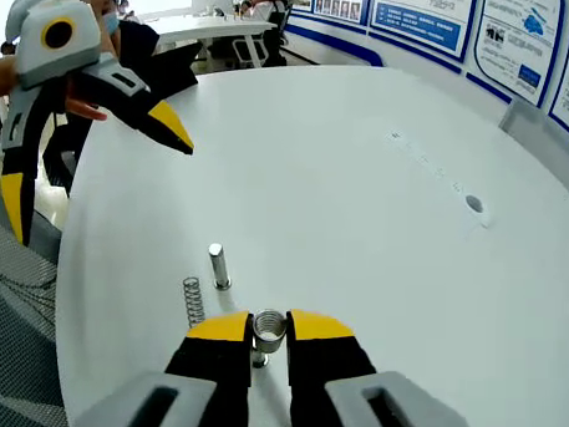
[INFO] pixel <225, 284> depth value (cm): 24.0
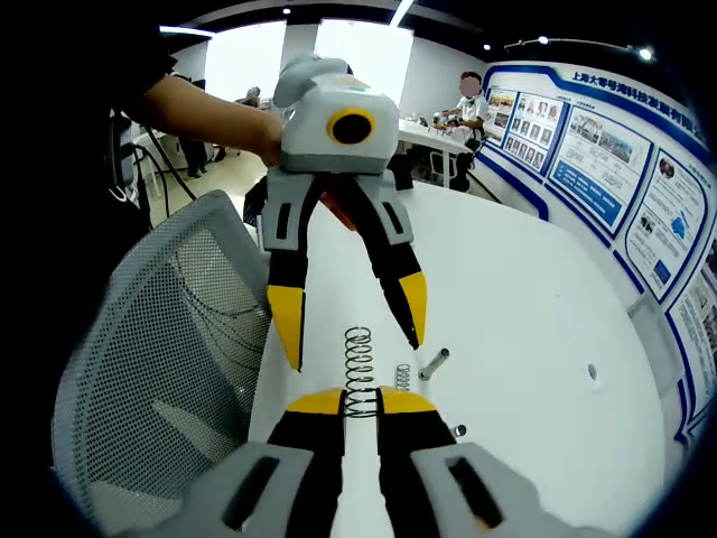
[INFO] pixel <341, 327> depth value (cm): 29.6
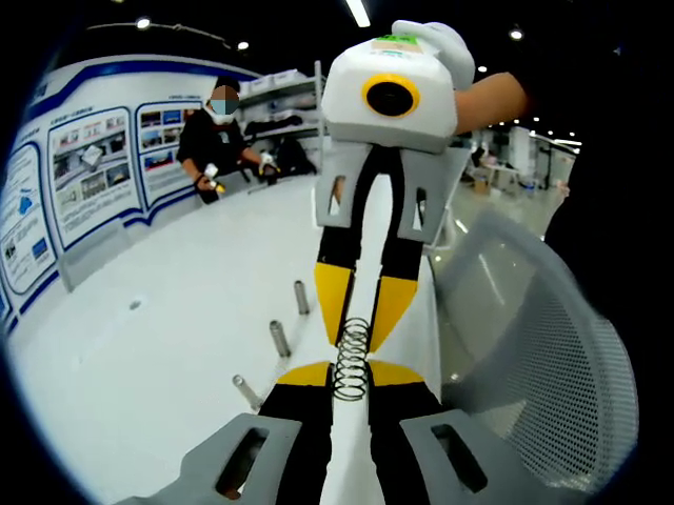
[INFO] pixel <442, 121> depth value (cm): 9.4
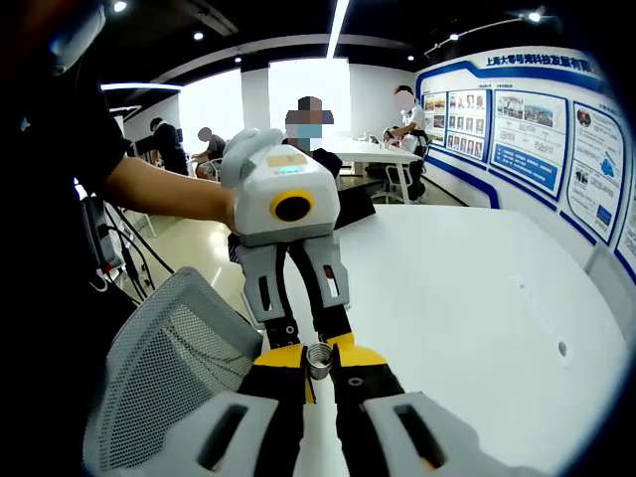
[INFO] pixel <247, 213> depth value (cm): 12.7
